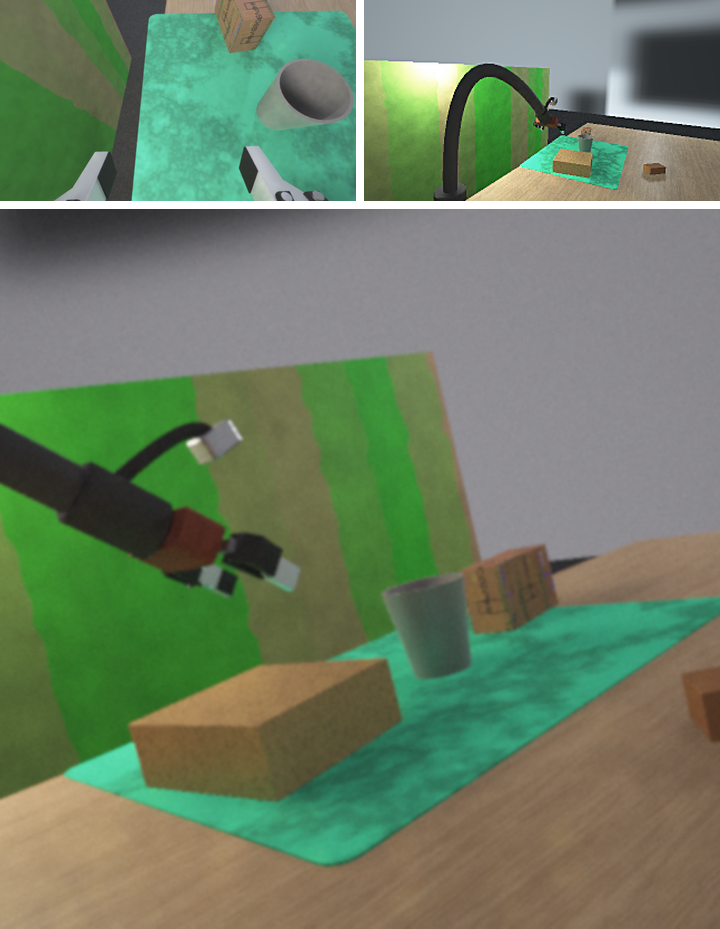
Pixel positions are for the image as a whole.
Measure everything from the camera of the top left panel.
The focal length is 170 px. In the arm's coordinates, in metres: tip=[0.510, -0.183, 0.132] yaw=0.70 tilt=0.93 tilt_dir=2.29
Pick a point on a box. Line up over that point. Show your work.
Box: pixel (243, 22)
Spot straight below the gripper: (179, 164)
Error right in the picture ~ 0.094 m
Error up in the picture ~ 0.172 m
Picture right, in the arm's axes = (cos(yaw), sin(yaw)) = (cos(0.70), sin(0.70)) = (0.765, 0.644)
Picture up, in the arm's axes = (-sin(yaw), cos(yaw)) = (-0.644, 0.765)
Move = error right * picture right + error up * picture up = 0.094 * (0.765, 0.644) + 0.172 * (-0.644, 0.765) = (-0.039, 0.192) m
New position = tip + move = (0.510, -0.183) + (-0.039, 0.192) = (0.471, 0.009) m
Distance to move = sqrt((-0.039)**2 + 0.192**2) = 0.196 m
Lined up already (within 0.02 m)? 0.196 >= 0.02, so no
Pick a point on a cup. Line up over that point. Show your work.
Cup: pixel (306, 96)
Spot straight below the gripper: (179, 164)
Error right in the picture ~ 0.163 m
Error up in the picture ~ 0.074 m
Picture right, in the arm's axes = (cos(yaw), sin(yaw)) = (cos(0.70), sin(0.70)) = (0.765, 0.644)
Picture up, in the arm's axes = (-sin(yaw), cos(yaw)) = (-0.644, 0.765)
Move = error right * picture right + error up * picture up = 0.163 * (0.765, 0.644) + 0.074 * (-0.644, 0.765) = (0.077, 0.162) m
New position = tip + move = (0.510, -0.183) + (0.077, 0.162) = (0.587, -0.021) m
Distance to move = sqrt(0.077**2 + 0.162**2) = 0.179 m
Lined up already (within 0.02 m)? 0.179 >= 0.02, so no
